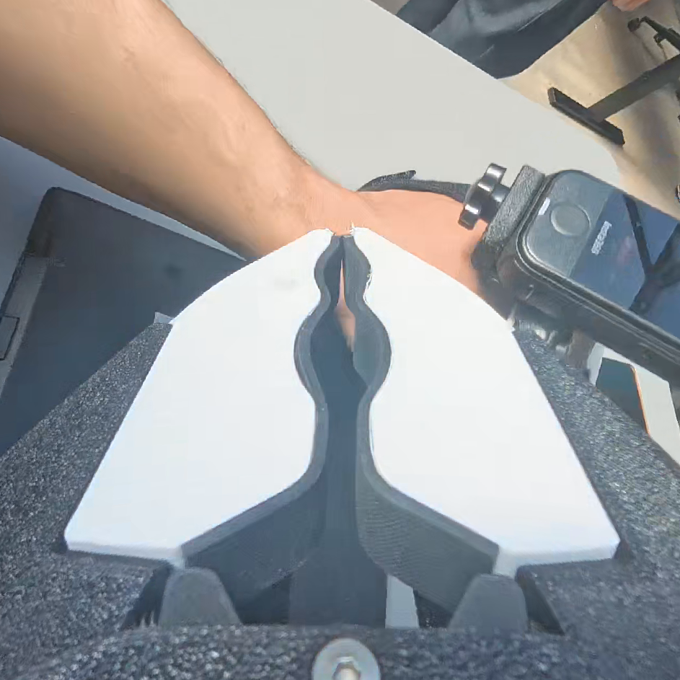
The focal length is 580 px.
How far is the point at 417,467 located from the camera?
75mm

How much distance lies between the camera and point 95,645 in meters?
0.055

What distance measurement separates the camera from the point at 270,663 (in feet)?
0.178

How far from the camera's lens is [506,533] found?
0.068m

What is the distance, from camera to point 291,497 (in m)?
0.072

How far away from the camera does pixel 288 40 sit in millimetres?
387

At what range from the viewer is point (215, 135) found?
193 millimetres

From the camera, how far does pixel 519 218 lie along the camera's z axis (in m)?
0.179

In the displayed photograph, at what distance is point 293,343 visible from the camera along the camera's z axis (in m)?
0.093
